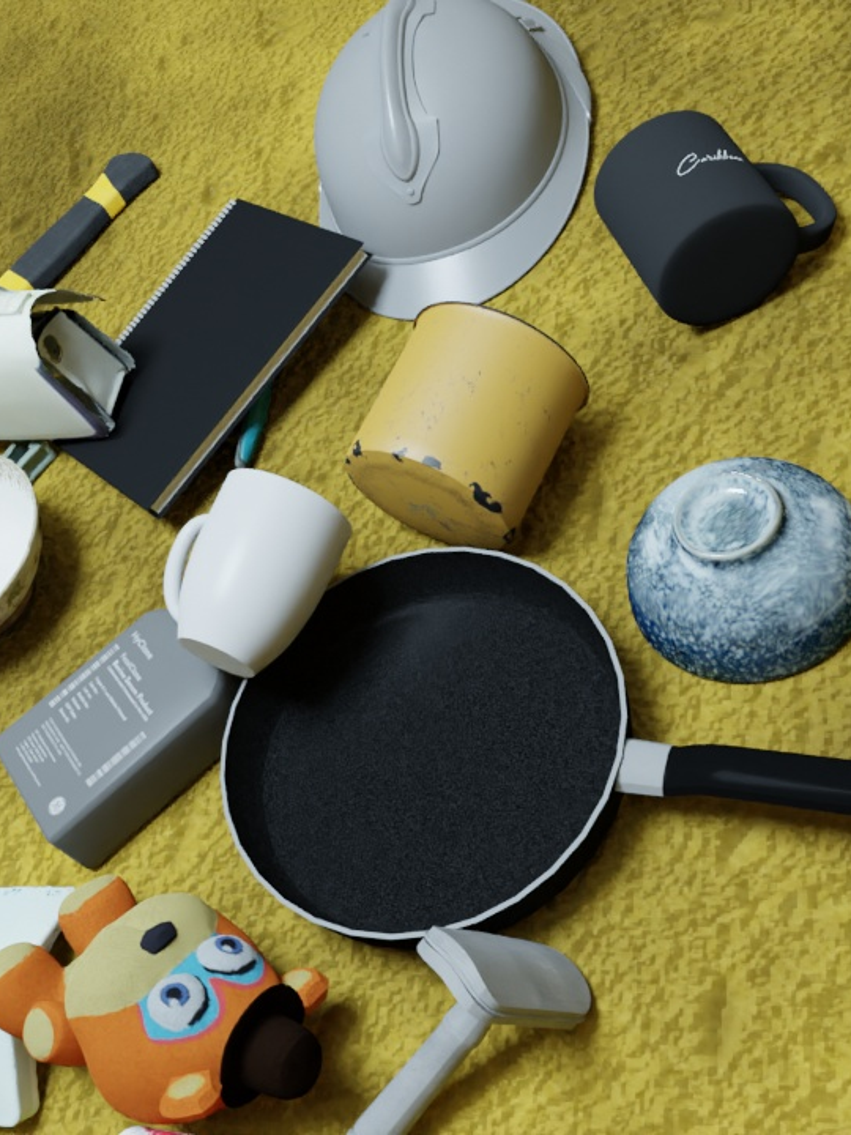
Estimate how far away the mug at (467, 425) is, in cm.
76.8
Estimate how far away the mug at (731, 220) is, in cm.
77.6
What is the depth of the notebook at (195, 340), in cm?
92.1
